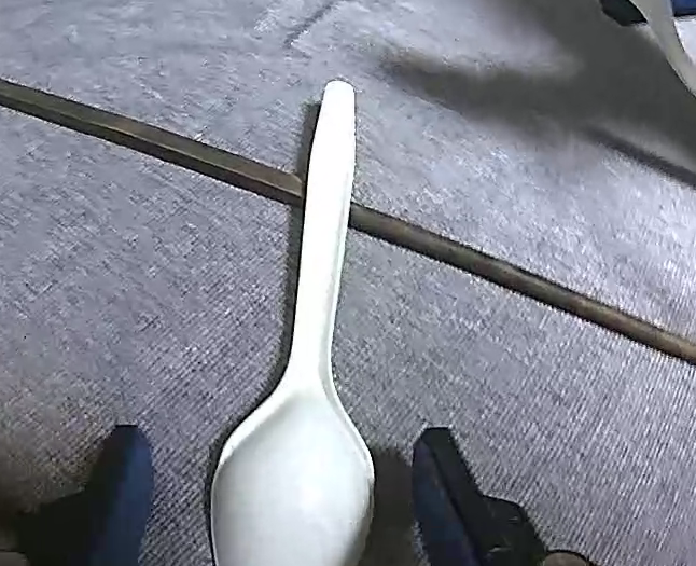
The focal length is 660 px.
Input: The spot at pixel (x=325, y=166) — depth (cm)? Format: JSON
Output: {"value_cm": 16.5}
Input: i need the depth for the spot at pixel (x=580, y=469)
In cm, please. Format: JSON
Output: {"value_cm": 14.2}
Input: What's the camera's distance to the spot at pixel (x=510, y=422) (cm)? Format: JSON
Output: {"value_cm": 14.5}
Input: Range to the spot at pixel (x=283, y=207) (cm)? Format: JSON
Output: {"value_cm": 16.8}
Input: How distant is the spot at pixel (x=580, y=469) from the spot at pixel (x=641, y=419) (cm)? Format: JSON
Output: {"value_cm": 2.4}
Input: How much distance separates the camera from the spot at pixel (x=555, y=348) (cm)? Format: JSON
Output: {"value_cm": 15.9}
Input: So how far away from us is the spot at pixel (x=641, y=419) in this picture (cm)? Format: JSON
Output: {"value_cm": 15.2}
